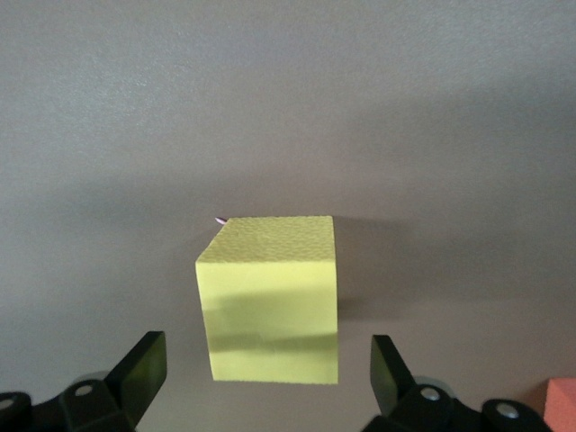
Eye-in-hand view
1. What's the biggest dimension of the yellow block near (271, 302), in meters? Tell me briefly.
Along its longest axis, the yellow block near (271, 302) measures 0.083m.
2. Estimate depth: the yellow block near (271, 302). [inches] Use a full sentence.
From the viewpoint of this photo, the yellow block near (271, 302) is 5.8in away.
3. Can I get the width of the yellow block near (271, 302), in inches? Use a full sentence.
The real width of the yellow block near (271, 302) is roughly 2.3in.
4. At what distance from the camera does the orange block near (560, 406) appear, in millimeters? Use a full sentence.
In this image, the depth of the orange block near (560, 406) is roughly 208mm.
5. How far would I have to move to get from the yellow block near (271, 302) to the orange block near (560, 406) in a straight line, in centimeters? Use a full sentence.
The real-world distance between the yellow block near (271, 302) and the orange block near (560, 406) is approximately 19.6cm.
